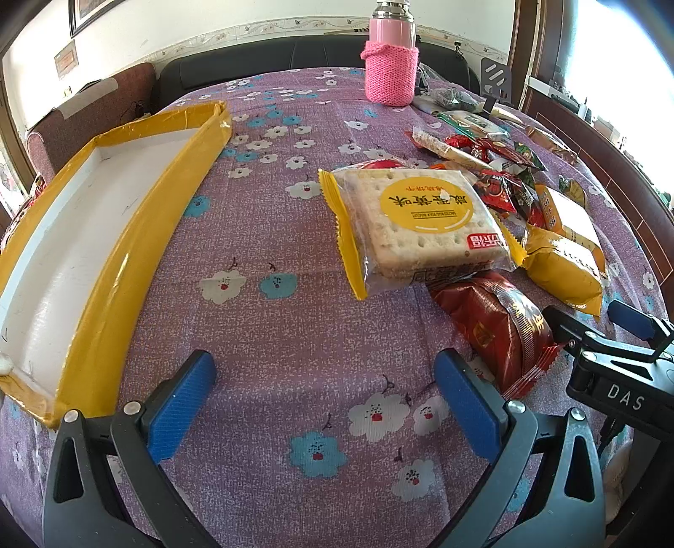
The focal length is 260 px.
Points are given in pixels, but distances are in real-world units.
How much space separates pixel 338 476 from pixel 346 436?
0.017 meters

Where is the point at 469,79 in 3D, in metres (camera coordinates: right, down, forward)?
(0.783, -1.068, 0.935)

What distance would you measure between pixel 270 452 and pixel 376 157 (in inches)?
8.66

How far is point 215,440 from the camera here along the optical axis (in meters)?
0.080

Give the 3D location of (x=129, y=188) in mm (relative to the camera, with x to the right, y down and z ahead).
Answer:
(-185, -84, 185)

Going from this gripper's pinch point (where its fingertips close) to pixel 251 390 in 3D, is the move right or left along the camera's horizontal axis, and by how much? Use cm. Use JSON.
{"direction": "left", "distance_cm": 2.9}

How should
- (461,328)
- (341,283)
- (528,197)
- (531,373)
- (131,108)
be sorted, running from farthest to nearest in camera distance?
1. (131,108)
2. (528,197)
3. (341,283)
4. (461,328)
5. (531,373)

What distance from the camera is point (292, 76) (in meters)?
0.431

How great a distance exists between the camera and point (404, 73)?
26.7 cm

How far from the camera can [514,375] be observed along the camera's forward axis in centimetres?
8.1

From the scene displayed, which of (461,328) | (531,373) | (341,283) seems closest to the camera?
(531,373)

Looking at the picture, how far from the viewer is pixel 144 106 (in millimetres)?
1019

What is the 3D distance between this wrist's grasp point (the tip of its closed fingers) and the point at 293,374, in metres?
0.034

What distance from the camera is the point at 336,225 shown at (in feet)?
0.497

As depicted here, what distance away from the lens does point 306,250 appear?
140 millimetres

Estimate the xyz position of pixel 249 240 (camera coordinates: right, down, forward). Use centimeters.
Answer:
(-4.3, -2.1, 14.5)

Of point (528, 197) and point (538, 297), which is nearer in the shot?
point (538, 297)

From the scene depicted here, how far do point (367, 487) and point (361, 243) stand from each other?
9.5cm

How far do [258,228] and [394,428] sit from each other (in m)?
0.128

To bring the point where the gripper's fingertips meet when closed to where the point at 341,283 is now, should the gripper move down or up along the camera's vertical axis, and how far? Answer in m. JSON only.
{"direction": "up", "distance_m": 0.032}

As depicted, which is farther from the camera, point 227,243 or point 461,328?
point 227,243

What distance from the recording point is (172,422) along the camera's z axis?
6.4 cm

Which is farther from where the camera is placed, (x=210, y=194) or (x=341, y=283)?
(x=210, y=194)

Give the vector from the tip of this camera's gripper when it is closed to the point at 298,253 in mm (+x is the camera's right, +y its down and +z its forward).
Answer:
(-13, -47, 8)

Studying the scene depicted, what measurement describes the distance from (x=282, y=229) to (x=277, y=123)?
174mm

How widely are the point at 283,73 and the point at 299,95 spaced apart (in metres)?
0.174

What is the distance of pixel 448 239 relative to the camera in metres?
0.100
